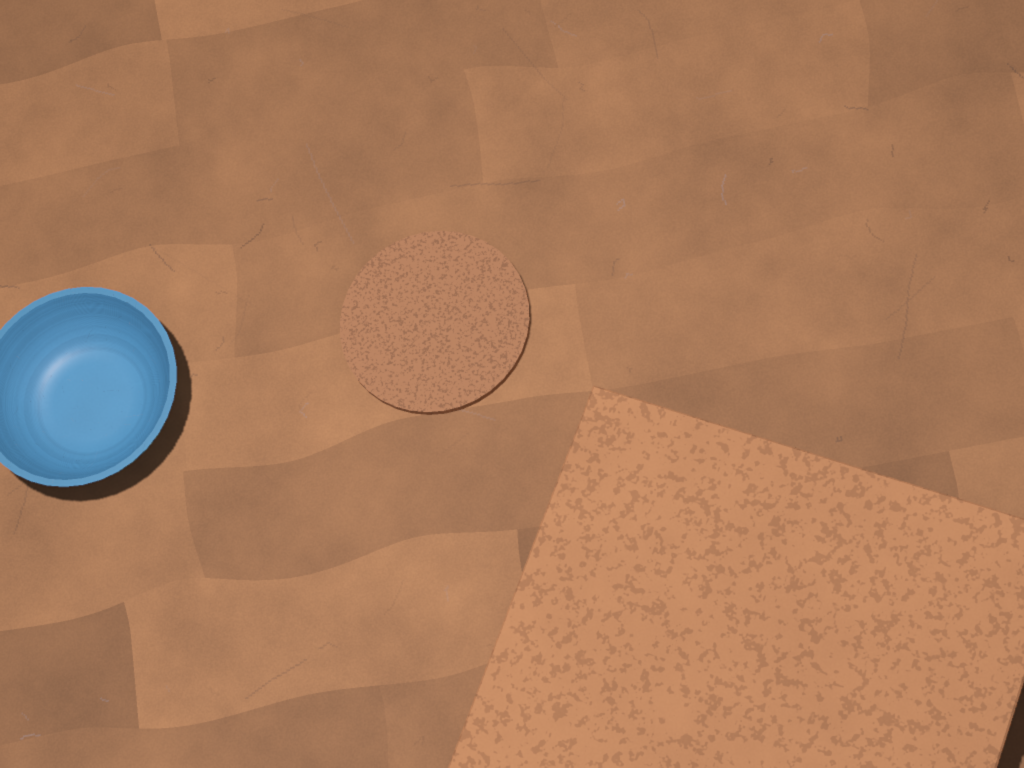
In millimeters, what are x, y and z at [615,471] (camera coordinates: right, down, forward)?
(43, 36, 903)

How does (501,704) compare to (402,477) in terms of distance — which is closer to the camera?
(501,704)

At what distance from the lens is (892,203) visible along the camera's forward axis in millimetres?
955

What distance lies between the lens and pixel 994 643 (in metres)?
0.855

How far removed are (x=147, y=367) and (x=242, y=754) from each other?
18.0 cm

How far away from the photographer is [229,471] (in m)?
0.966

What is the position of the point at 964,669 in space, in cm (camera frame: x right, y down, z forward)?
(17.6, 11.1, 85.4)

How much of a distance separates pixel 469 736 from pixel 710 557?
0.395ft

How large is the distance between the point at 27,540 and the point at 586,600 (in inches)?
10.20

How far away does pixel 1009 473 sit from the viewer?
90.8 cm

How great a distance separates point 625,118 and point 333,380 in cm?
17.7

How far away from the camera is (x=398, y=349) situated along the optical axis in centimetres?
96.7

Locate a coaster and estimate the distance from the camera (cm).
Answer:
(435, 322), 96.8 cm

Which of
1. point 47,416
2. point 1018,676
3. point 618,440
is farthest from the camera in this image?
point 47,416

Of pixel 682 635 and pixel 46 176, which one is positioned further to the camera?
pixel 46 176

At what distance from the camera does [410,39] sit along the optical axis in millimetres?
1021

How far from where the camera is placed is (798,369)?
938 mm

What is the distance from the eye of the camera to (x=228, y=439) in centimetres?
97.1
